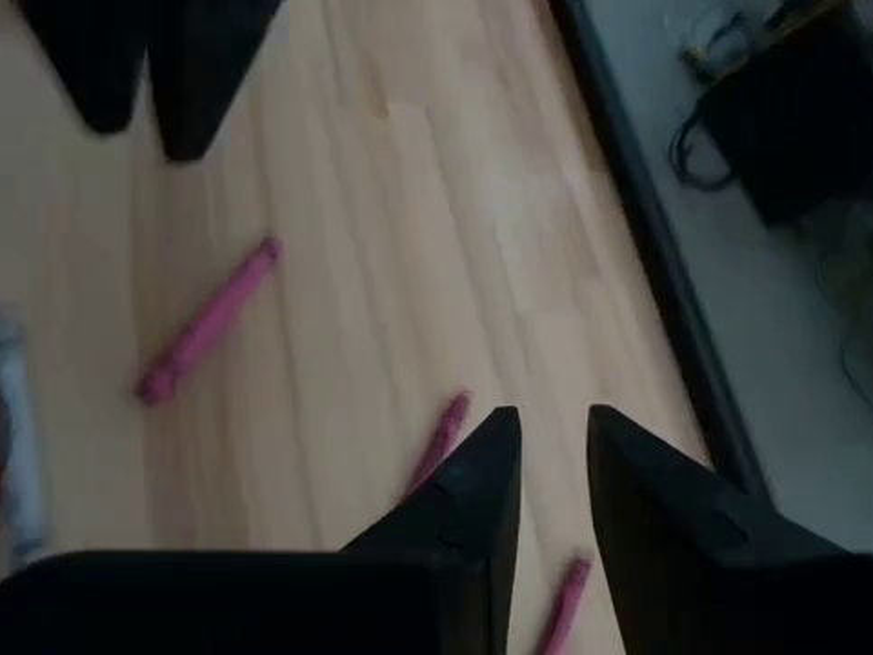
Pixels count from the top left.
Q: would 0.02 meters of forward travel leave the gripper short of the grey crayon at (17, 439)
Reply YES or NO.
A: YES
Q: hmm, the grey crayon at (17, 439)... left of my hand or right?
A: Should be left.
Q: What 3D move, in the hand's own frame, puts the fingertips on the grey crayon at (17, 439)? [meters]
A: In the end effector's own frame, reaching the grey crayon at (17, 439) takes a move of 0.149 meters left, 0.032 meters down and 0.049 meters forward.
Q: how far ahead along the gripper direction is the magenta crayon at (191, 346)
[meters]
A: 0.094 meters ahead.
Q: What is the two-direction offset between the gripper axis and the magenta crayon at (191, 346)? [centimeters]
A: Move the gripper 11.8 centimeters left and 2.1 centimeters down.
